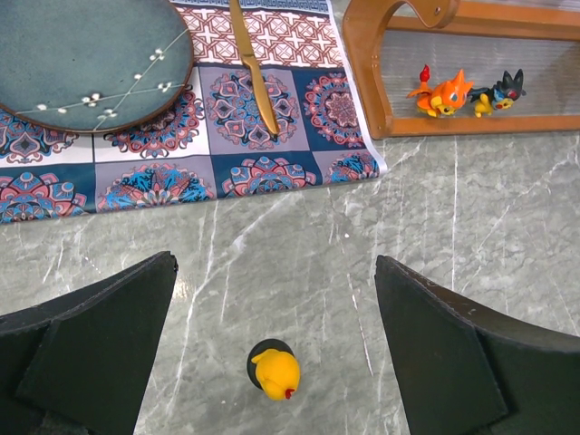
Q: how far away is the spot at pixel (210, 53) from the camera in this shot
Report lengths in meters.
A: It's roughly 0.425 m from the lens.
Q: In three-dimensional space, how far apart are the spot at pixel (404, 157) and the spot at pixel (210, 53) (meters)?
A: I'd say 0.272 m.
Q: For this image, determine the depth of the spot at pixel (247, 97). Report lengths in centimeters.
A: Approximately 42.0 cm.
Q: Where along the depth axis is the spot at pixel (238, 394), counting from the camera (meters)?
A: About 0.325 m from the camera.
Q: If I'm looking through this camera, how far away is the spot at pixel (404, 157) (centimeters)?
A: That's 45.4 cm.
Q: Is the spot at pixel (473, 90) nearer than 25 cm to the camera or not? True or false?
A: False.
